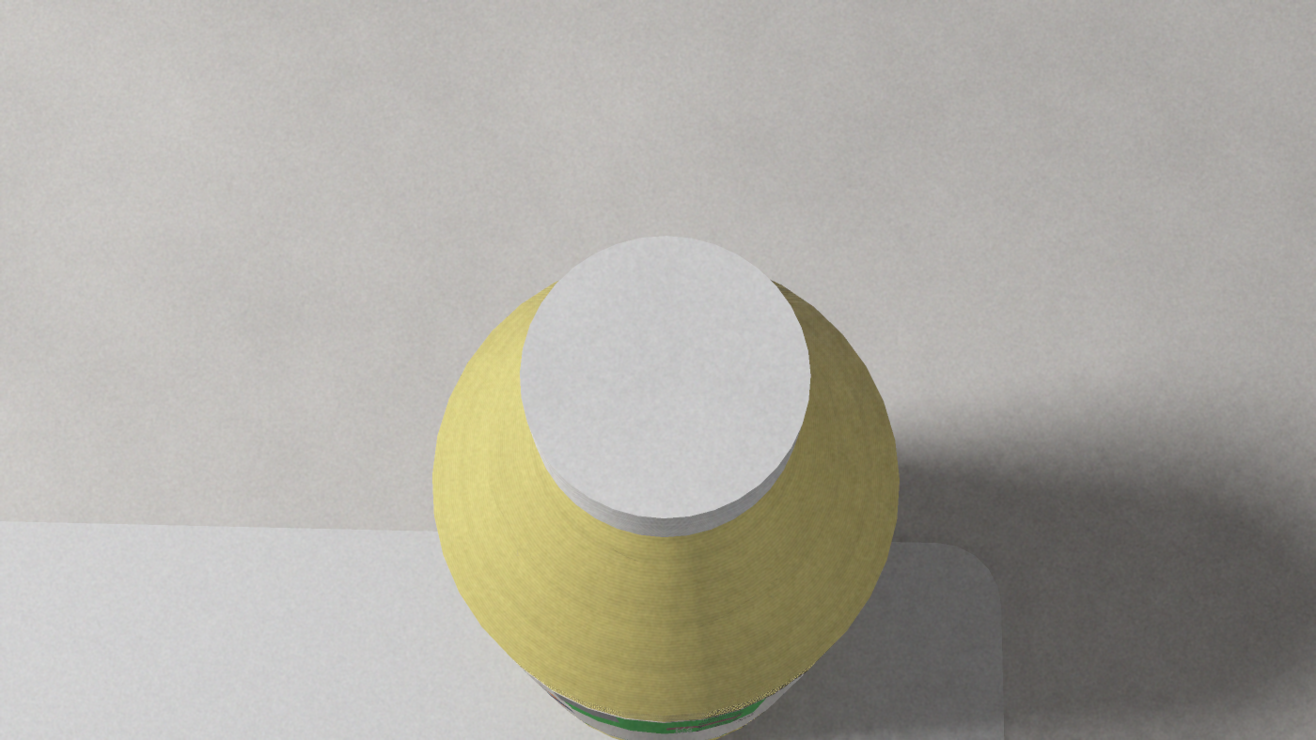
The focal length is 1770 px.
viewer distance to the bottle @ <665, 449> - 18.1 centimeters
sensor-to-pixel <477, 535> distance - 22.7 centimeters
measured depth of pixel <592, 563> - 20.9 centimeters
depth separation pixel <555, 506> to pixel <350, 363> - 17.9 centimeters
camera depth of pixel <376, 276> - 39.1 centimeters
